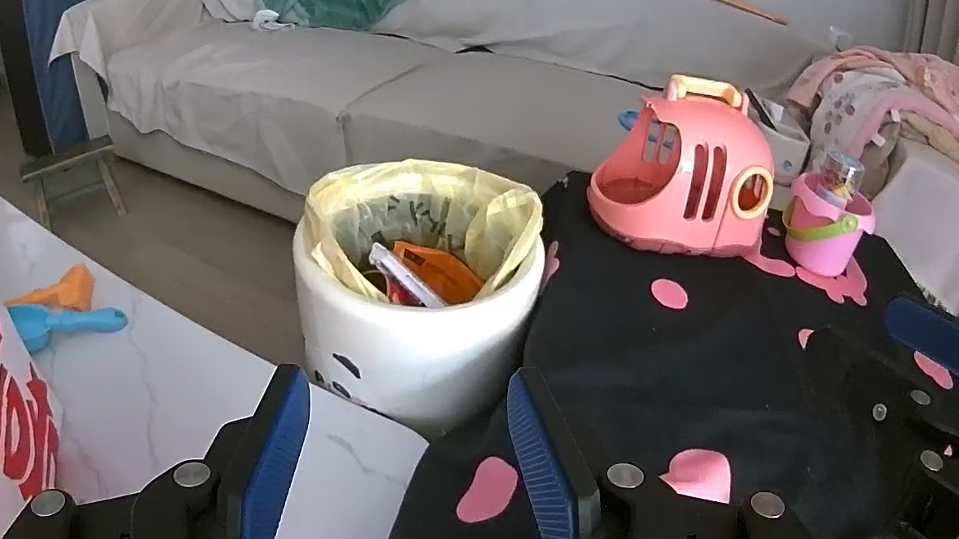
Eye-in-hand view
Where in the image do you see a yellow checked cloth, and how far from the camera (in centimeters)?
I don't see any yellow checked cloth in this image.
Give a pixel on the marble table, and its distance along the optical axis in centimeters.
x=141, y=352, 48.1 cm
